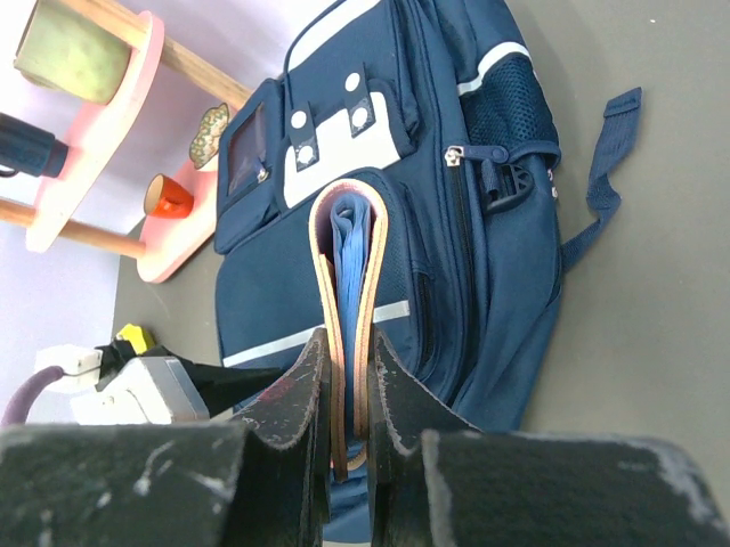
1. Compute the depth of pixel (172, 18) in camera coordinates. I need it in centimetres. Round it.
about 61 cm
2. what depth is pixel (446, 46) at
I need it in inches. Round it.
about 13 in
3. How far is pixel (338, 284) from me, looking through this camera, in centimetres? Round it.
about 12 cm
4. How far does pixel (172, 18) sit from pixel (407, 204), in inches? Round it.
about 21 in
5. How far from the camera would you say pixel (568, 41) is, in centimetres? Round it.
about 35 cm
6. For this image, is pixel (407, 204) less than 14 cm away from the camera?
nope
